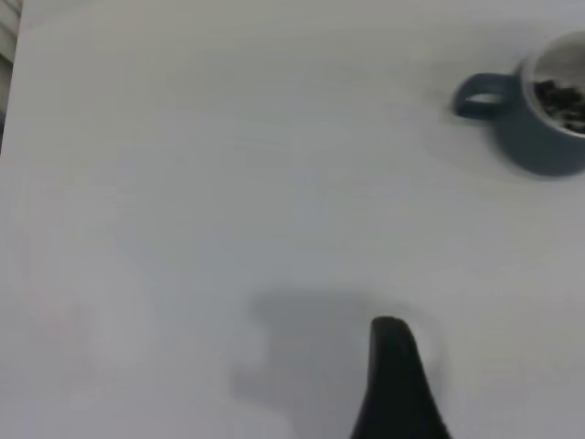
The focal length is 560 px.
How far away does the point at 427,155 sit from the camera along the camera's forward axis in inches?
18.84

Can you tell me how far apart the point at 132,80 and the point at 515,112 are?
336 mm

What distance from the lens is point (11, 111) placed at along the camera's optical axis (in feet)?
1.733

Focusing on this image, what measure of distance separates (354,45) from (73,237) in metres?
0.303

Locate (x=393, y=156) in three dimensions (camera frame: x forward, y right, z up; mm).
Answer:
(481, 81, 60)

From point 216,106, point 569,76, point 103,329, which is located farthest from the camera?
point 216,106

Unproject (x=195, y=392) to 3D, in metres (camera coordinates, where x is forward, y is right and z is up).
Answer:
(0.455, -0.084, -0.135)

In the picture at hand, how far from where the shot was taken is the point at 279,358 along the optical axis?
0.454 meters

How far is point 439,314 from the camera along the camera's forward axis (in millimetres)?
449

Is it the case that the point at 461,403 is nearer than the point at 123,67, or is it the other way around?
the point at 461,403

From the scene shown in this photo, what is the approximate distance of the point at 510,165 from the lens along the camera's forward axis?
1.540 feet

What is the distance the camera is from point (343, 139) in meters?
0.489

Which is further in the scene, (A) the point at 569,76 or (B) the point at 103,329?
(B) the point at 103,329

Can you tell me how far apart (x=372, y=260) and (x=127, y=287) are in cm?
20.9

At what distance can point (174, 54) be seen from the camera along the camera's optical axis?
0.525 metres

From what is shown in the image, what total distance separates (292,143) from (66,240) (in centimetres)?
21.6

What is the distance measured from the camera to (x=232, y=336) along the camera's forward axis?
1.516 ft

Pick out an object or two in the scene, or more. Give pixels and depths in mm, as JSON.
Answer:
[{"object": "grey cup", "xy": [544, 114], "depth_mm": 381}]
